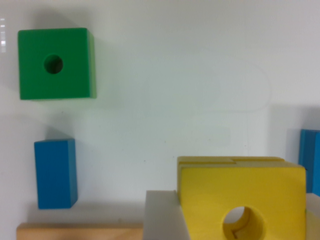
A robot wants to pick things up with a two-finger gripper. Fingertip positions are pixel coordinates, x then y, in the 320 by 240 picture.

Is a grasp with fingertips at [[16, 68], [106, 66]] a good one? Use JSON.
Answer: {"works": true}

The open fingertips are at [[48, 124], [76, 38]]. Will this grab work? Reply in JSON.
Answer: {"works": false, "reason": "finger_hits_object"}

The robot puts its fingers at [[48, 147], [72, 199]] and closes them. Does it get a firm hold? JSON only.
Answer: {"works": false, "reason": "too_narrow"}

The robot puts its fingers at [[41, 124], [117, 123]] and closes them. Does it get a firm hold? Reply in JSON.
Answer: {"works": false, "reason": "slips"}

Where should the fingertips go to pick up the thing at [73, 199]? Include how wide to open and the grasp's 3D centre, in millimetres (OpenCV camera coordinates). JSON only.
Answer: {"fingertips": [[32, 172], [87, 169]], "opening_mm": 52, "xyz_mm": [-96, 49, 294]}

